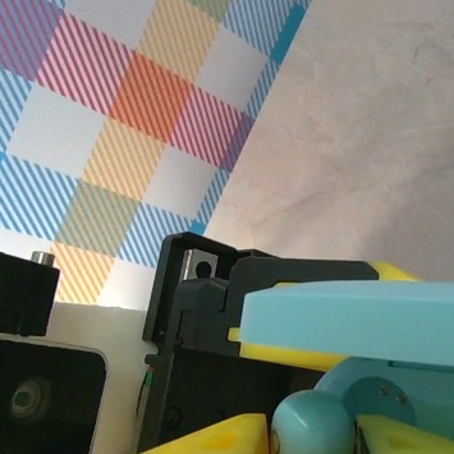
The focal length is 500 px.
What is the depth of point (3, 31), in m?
0.533
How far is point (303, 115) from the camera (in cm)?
61.2
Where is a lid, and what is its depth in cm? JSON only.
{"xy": [438, 326], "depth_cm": 5.9}
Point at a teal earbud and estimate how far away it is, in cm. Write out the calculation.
Location: (312, 445)
Edges: (271, 449), (353, 449)
Span in pixels = 353 - 271 = 82 px
True span: about 1.4 cm
Distance = focal length * true span / span in pixels = 500 * 1.4 / 82 = 8.5 cm
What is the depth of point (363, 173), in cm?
51.8
